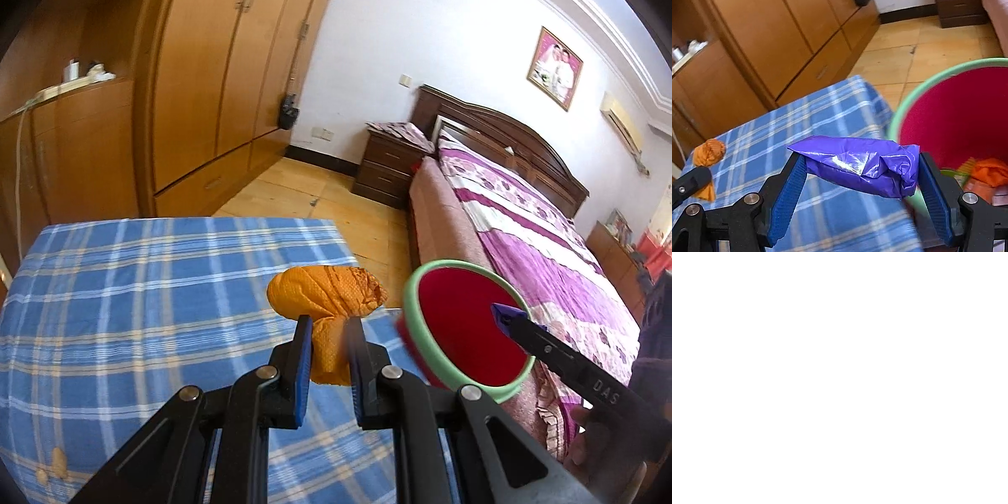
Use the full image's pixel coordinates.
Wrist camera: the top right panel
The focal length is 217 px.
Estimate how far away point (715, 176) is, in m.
0.377
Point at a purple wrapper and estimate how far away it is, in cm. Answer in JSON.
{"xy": [864, 168], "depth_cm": 10.5}
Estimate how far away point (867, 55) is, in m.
1.793
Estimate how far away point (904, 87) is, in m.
1.310
